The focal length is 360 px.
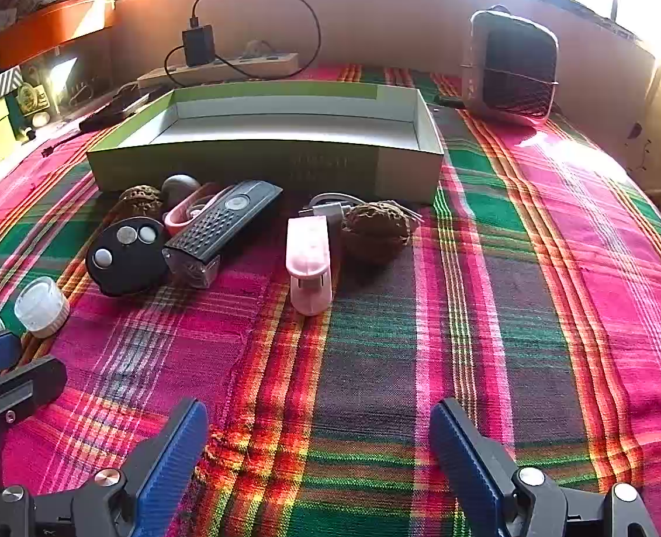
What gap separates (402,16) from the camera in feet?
1.589

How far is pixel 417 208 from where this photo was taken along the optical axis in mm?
209

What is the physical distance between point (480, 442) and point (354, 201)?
5.21 inches

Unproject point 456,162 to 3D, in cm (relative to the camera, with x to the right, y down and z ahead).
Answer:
(10.0, -8.6, 26.5)

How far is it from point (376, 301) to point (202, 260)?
77mm

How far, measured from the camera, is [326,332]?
0.470 ft

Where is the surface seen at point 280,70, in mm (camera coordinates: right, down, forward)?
(-68, -290, 463)

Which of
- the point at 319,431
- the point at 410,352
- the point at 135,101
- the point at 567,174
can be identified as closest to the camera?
the point at 319,431

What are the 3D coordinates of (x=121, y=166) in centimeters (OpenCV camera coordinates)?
(-14.5, -7.6, 21.6)

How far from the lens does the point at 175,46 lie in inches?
21.37

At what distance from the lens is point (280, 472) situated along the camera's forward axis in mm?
101

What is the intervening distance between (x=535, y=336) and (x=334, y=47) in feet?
1.898

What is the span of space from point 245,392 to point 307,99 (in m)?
0.279

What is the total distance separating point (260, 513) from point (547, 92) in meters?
0.454

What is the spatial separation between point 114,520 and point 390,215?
0.490ft

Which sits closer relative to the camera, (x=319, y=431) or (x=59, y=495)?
(x=59, y=495)

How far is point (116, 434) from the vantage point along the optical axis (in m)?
0.105

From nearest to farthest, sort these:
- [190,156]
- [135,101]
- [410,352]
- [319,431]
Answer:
[319,431], [410,352], [190,156], [135,101]

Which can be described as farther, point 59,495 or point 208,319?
point 208,319

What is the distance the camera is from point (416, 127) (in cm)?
30.0

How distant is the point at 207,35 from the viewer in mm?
457

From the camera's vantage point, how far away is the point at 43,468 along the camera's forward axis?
0.291 feet
